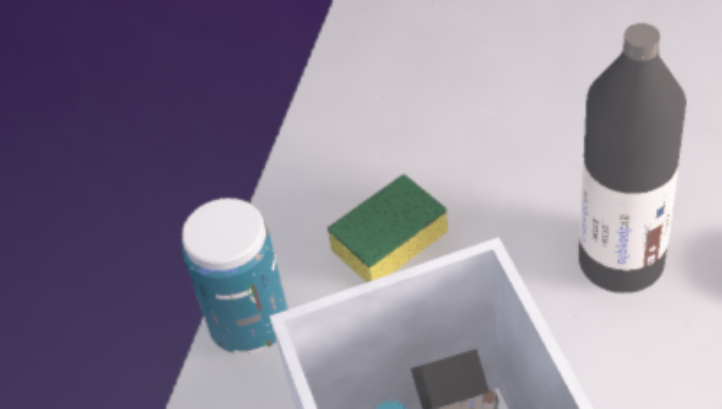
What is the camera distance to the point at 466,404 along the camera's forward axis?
1.07 m

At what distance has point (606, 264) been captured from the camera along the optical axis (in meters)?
1.24

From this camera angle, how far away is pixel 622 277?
4.100 feet

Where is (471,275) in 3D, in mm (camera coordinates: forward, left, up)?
(1063, -93, -59)

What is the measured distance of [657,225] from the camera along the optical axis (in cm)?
119.7

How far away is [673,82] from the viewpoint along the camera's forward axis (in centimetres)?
109.5

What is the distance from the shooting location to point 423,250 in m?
1.33

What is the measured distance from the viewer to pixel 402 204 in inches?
52.07

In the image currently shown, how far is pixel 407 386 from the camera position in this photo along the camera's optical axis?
115.6cm
